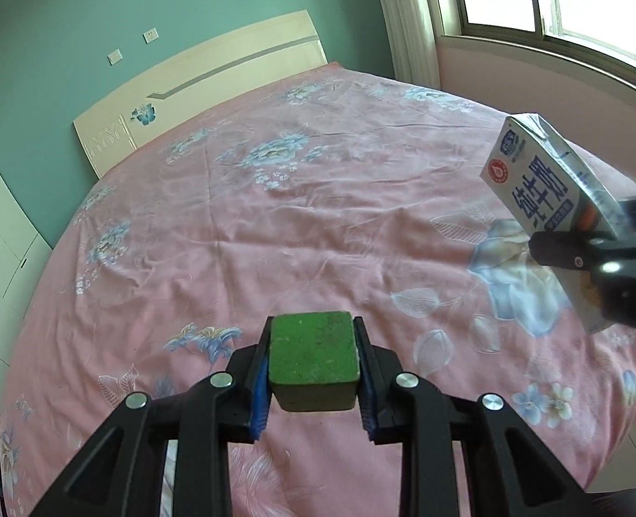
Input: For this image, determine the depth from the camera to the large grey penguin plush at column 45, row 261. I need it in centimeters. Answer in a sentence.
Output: The camera can't see the large grey penguin plush from here.
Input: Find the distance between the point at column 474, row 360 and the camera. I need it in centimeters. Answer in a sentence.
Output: The z-distance from the camera to the point at column 474, row 360 is 26.8 cm.
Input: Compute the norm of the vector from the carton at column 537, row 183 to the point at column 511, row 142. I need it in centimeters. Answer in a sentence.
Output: Measured in 3D, the distance from the carton at column 537, row 183 to the point at column 511, row 142 is 2.6 cm.
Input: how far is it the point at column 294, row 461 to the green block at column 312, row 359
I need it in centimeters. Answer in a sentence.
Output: In the real scene, the point at column 294, row 461 and the green block at column 312, row 359 are separated by 23.8 cm, point to point.
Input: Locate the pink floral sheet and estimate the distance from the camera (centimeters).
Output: column 314, row 226, 50.1 cm
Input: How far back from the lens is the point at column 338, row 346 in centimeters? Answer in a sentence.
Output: The camera sees the point at column 338, row 346 at a depth of 9.2 cm.
